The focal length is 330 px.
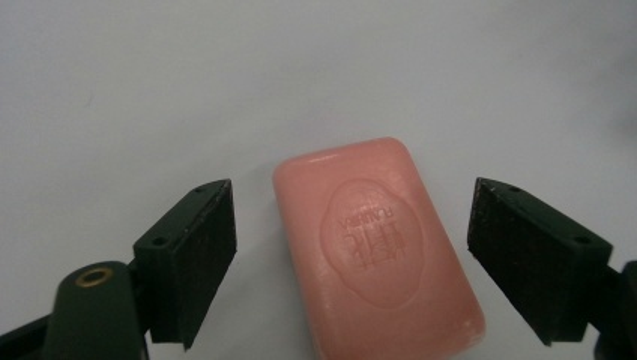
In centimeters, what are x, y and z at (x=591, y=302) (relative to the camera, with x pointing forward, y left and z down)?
(6.6, -5.5, 2.5)

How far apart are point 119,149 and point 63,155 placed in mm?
25

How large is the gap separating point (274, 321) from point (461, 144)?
115 millimetres

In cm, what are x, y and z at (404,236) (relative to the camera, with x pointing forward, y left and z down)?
(10.7, -2.8, 1.8)

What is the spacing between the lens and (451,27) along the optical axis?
18.8 cm

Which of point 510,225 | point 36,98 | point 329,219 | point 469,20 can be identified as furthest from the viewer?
point 469,20

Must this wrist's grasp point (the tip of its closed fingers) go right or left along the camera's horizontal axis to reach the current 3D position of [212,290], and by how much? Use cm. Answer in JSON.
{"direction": "left", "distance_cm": 3.6}

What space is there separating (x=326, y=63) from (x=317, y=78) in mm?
12

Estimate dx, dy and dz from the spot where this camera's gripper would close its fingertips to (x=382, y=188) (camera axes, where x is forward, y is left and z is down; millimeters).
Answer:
(0, -13, -5)

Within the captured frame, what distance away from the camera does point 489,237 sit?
8.9 centimetres

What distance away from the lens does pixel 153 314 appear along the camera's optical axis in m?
0.067

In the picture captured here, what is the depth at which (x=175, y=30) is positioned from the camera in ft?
0.602

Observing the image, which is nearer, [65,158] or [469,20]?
[65,158]

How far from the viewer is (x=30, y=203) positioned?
0.138 meters

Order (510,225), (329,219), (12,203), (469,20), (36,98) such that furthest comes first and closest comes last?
(469,20) → (36,98) → (12,203) → (329,219) → (510,225)

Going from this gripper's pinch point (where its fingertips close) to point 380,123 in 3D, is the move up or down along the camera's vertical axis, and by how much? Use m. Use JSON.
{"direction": "up", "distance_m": 0.035}

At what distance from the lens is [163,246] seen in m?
0.064

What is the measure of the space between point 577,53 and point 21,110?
0.294m

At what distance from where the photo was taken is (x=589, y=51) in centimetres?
18.2

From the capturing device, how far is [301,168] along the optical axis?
118 mm

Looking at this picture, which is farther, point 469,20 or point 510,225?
point 469,20

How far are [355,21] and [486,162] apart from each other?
10.8 cm

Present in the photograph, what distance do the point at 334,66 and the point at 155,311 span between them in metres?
0.145

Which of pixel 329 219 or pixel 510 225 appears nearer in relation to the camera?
pixel 510 225

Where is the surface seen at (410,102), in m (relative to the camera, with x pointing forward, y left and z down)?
(0.165, -0.047, -0.039)

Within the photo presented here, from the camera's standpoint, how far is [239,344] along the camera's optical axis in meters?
0.117

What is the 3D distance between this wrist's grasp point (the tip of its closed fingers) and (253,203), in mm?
46
